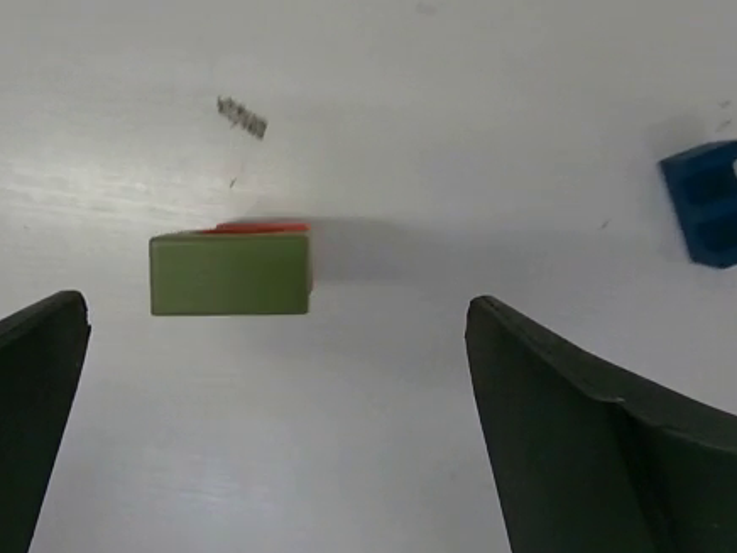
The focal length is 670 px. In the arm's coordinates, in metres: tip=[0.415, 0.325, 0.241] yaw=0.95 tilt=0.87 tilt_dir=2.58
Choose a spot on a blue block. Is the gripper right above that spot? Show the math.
Blue block: at (714, 200)
Spot straight below the gripper: (303, 275)
Offset right in the picture ≈ 0.201 m
Offset up in the picture ≈ 0.032 m
Picture right, in the arm's axes = (cos(yaw), sin(yaw)) = (cos(0.95), sin(0.95)) = (0.582, 0.813)
Picture up, in the arm's axes = (-sin(yaw), cos(yaw)) = (-0.813, 0.582)
Move = offset right × picture right + offset up × picture up = 0.201 × (0.582, 0.813) + 0.032 × (-0.813, 0.582) = (0.091, 0.182) m
New position = tip + move = (0.415, 0.325) + (0.091, 0.182) = (0.506, 0.507) m
Distance to move = √(0.091² + 0.182²) = 0.203 m
Lined up (within 0.02 m)? 0.203 ≥ 0.02, so no
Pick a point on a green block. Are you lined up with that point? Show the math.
Green block: at (203, 273)
Spot straight below the gripper: (303, 275)
Offset right in the picture ≈ -0.037 m
Offset up in the picture ≈ 0.000 m
Picture right, in the arm's axes = (cos(yaw), sin(yaw)) = (cos(0.95), sin(0.95)) = (0.582, 0.813)
Picture up, in the arm's axes = (-sin(yaw), cos(yaw)) = (-0.813, 0.582)
Move = offset right × picture right + offset up × picture up = -0.037 × (0.582, 0.813) + 0.000 × (-0.813, 0.582) = (-0.022, -0.030) m
New position = tip + move = (0.415, 0.325) + (-0.022, -0.030) = (0.393, 0.295) m
Distance to move = √((-0.022)² + (-0.030)²) = 0.037 m
Lined up (within 0.02 m)? 0.037 ≥ 0.02, so no
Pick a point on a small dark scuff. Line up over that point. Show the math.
Small dark scuff: at (237, 112)
Spot straight below the gripper: (303, 275)
Offset right in the picture ≈ -0.045 m
Offset up in the picture ≈ 0.080 m
Picture right, in the arm's axes = (cos(yaw), sin(yaw)) = (cos(0.95), sin(0.95)) = (0.582, 0.813)
Picture up, in the arm's axes = (-sin(yaw), cos(yaw)) = (-0.813, 0.582)
Move = offset right × picture right + offset up × picture up = -0.045 × (0.582, 0.813) + 0.080 × (-0.813, 0.582) = (-0.091, 0.010) m
New position = tip + move = (0.415, 0.325) + (-0.091, 0.010) = (0.324, 0.335) m
Distance to move = √((-0.091)² + 0.010²) = 0.092 m
Lined up before moving (within 0.02 m)? 0.092 ≥ 0.02, so no
